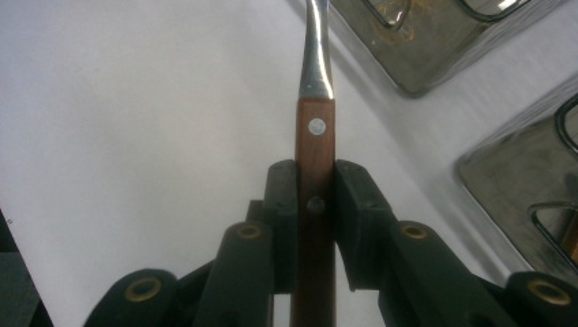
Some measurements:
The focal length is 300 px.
How far is the point at (509, 237) from me, looking through this camera?
6.7 inches.
Is the point at (207, 116) at less than 4.4 inches from the camera? Reply YES or NO.
NO.
What depth would a depth sensor at the camera report for the point at (216, 17)?
8.0 inches.
what is distance of the point at (282, 48) to the camera
7.8 inches.
Does the point at (510, 26) fall at a range of less than 14 inches from the camera? Reply YES or NO.
YES.
Tell me: the point at (307, 293) or the point at (21, 248), which is nearer the camera?
The point at (307, 293).
